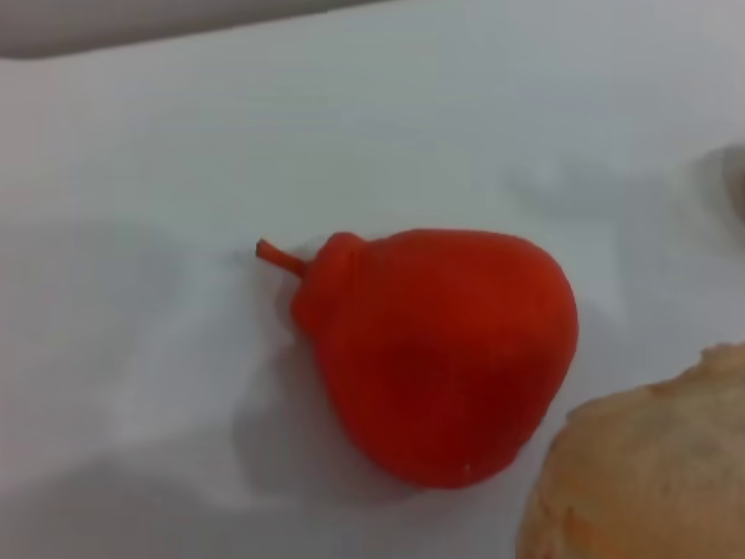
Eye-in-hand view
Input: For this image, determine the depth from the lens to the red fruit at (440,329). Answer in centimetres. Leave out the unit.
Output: 25.6
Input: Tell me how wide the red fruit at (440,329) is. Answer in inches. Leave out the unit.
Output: 3.0
